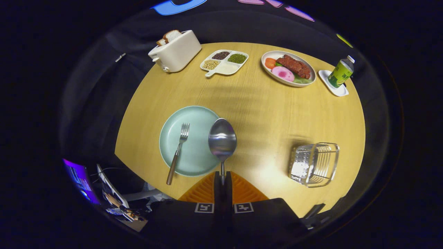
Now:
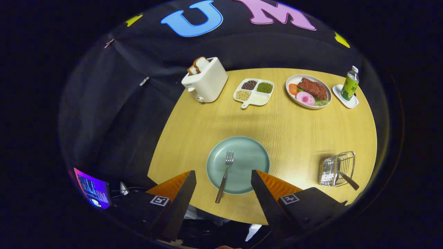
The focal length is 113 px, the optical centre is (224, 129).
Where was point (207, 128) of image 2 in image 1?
[167, 99]
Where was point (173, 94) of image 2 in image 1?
[146, 68]
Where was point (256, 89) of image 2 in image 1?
[227, 59]
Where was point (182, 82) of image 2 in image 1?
[149, 53]
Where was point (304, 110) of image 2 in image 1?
[279, 85]
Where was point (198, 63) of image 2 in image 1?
[169, 35]
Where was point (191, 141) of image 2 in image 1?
[150, 113]
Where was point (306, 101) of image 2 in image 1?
[283, 76]
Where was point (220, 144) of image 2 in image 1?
[176, 114]
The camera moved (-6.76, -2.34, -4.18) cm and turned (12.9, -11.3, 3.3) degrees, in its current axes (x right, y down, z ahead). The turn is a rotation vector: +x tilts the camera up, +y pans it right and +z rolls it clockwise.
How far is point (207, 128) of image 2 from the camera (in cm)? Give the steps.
Match in image 1: (167, 99)
Lens distortion: too large to triangulate
Depth by eye ≈ 47.1 cm
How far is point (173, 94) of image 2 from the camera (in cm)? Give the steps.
Match in image 1: (146, 68)
Lens distortion: too large to triangulate
Depth by eye ≈ 99.4 cm
